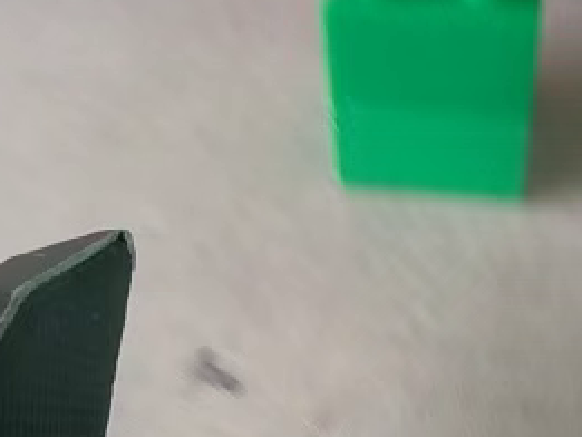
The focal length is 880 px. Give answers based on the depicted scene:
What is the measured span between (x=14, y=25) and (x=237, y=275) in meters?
0.105

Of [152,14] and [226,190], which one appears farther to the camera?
[152,14]

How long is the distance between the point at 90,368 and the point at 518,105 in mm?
103

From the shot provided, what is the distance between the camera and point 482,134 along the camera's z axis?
0.557 feet

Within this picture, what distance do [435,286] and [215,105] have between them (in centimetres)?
7.1

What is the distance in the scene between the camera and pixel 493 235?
173 millimetres

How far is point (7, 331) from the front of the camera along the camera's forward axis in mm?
72

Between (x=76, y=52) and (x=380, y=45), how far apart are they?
0.093 m

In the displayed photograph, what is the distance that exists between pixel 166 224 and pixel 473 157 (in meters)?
0.064

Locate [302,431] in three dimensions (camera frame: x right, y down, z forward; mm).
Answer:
(2, 36, 151)

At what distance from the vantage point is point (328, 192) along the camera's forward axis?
7.25 inches

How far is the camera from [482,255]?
17.0 cm

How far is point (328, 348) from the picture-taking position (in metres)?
0.161

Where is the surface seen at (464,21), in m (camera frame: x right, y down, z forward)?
(0.031, -0.035, 0.155)

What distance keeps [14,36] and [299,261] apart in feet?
0.351

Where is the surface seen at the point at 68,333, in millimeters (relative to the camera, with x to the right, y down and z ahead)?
(-21, 11, 84)

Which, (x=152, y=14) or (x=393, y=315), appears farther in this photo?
(x=152, y=14)

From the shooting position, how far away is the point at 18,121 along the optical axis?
0.208 metres

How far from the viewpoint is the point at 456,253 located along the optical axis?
0.171m

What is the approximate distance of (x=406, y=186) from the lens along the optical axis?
182 millimetres
